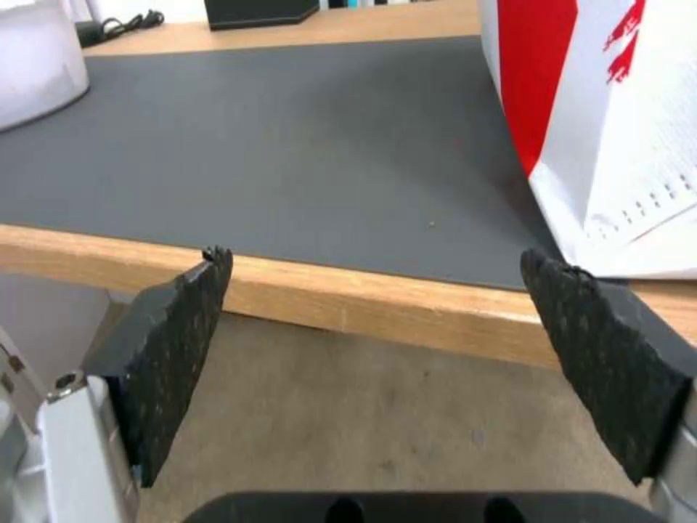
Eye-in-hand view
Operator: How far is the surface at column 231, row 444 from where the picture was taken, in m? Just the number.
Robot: 1.027
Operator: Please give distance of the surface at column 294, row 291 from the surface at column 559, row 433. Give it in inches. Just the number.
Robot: 39.3
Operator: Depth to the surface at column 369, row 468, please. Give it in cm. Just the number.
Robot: 93.7
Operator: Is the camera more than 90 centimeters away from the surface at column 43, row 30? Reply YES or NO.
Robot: NO
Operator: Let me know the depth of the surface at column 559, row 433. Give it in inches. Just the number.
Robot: 36.8
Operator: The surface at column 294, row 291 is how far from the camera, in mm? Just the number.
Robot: 201
